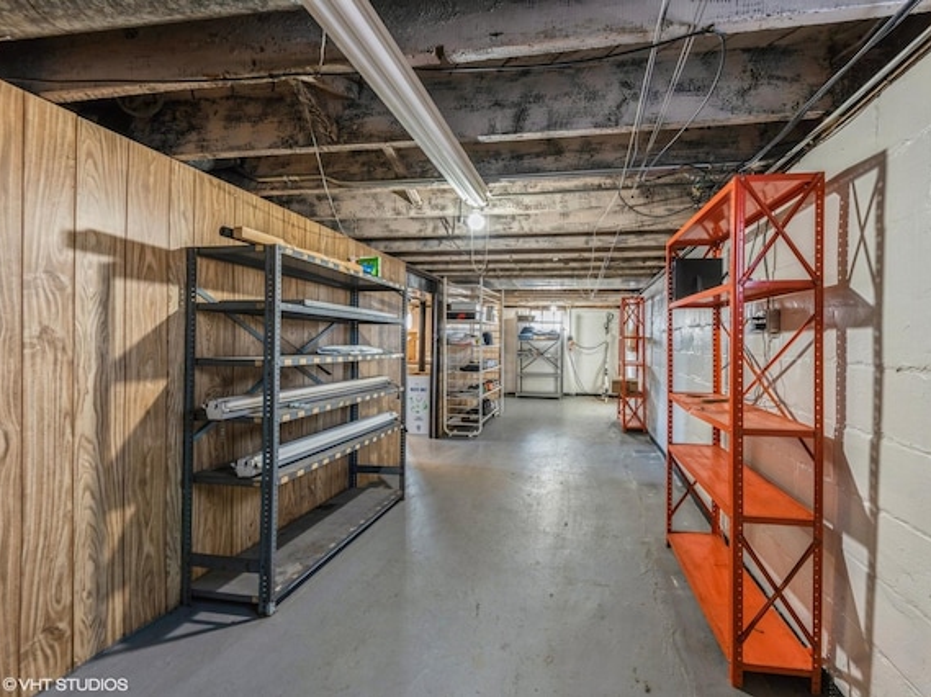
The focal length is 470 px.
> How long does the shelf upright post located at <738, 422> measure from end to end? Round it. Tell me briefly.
Maybe 1.8 m.
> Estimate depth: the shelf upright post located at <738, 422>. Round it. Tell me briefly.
The camera is 1.7 m from the shelf upright post located at <738, 422>.
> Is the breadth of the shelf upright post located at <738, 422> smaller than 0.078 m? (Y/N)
Y
